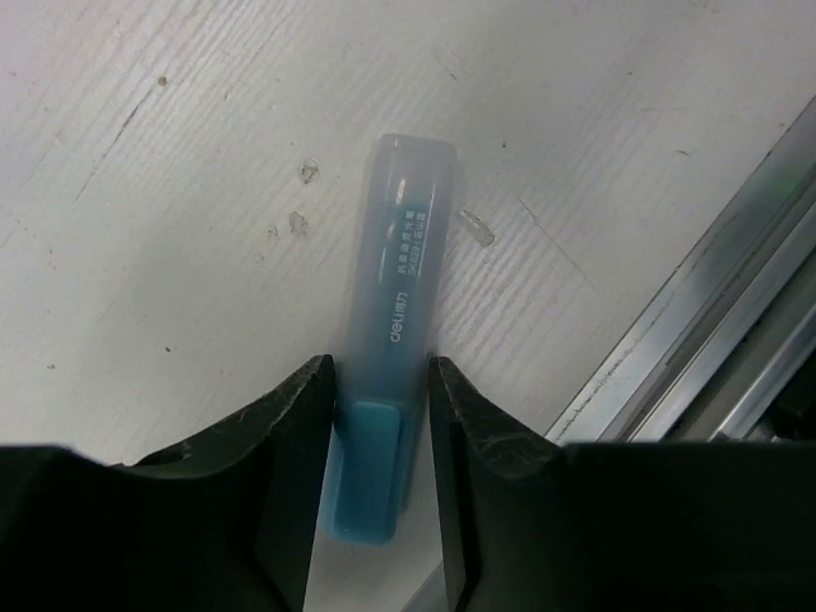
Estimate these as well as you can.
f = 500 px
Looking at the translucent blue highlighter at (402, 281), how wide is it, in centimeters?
2.6 centimeters
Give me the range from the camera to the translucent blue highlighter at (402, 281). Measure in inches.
5.6 inches
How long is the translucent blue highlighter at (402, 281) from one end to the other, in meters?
0.118 meters
